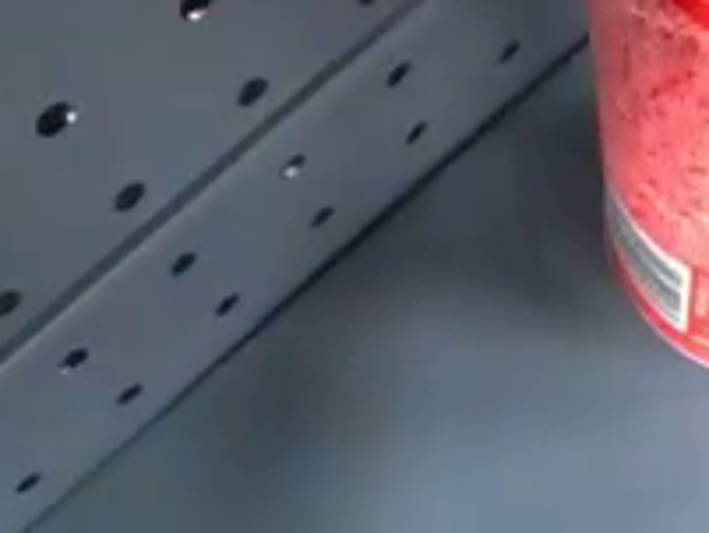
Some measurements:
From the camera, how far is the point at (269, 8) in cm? 16.4 cm.
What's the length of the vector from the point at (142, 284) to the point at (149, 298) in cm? 0.5 cm.
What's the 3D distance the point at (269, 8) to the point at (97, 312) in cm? 6.0 cm.
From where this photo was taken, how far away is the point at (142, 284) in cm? 19.3 cm.
